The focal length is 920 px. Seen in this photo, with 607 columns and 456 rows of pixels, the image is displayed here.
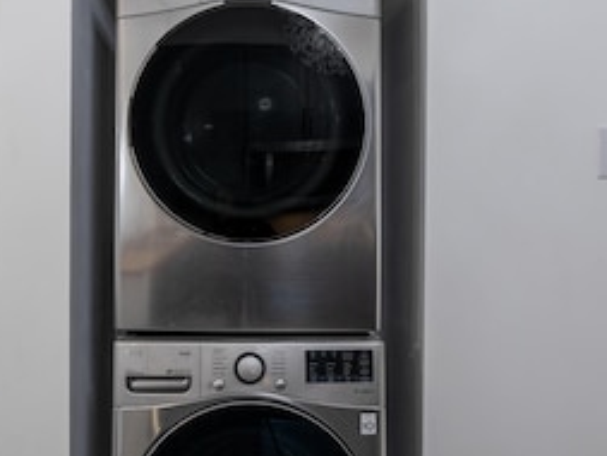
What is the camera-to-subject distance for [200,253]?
86.4 inches

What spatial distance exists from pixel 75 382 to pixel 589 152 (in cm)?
139

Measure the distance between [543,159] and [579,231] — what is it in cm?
20

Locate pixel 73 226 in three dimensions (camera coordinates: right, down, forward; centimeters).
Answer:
(-57, 0, 224)

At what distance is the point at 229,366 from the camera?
7.01 feet

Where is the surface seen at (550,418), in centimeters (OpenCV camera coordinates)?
(60, 47, 229)

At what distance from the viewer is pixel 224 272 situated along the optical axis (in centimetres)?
220

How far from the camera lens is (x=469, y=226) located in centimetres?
229

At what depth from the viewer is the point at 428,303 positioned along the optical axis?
228 centimetres

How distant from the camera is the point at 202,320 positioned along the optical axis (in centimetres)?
219

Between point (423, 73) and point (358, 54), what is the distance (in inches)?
7.5

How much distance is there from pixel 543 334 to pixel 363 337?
1.44 ft

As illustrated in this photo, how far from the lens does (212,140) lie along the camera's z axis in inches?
87.5

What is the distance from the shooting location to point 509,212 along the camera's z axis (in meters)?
2.30

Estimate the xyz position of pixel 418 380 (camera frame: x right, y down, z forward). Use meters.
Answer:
(0.29, 0.38, 2.33)

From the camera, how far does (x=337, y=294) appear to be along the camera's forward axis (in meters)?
2.22

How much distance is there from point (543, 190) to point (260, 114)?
0.72 metres

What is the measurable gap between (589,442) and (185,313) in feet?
3.39
